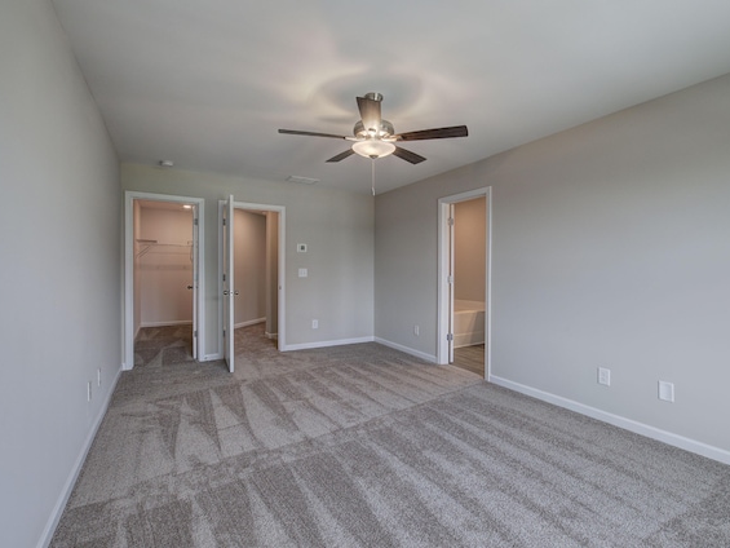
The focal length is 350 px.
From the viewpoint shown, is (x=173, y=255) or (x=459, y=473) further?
(x=173, y=255)

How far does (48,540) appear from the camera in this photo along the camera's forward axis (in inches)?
62.3

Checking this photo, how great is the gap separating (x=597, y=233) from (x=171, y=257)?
778 cm

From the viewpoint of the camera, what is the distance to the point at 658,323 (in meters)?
2.47

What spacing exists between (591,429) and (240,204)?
179 inches

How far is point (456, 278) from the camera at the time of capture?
6806mm

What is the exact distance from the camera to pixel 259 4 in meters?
1.70

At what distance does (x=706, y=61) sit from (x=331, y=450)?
11.1 ft

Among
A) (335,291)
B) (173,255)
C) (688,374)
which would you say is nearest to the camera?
(688,374)

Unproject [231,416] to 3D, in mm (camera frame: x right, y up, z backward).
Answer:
(-1089, -1177, -2905)

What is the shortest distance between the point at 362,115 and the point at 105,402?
312 centimetres

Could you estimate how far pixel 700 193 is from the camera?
2.27 metres

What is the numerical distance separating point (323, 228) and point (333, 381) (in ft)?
8.28

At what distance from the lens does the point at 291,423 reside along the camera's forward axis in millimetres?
2778

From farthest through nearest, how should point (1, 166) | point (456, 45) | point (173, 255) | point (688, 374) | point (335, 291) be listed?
1. point (173, 255)
2. point (335, 291)
3. point (688, 374)
4. point (456, 45)
5. point (1, 166)

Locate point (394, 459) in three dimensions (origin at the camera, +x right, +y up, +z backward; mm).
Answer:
(196, -1198, -2242)

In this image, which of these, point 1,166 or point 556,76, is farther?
point 556,76

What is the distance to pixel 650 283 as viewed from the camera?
251 centimetres

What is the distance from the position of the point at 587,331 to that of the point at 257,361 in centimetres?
374

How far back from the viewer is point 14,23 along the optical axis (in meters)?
1.35

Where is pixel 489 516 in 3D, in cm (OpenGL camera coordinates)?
(62, -121, -172)

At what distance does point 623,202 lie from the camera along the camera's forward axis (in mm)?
2656

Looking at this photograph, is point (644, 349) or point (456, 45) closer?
point (456, 45)
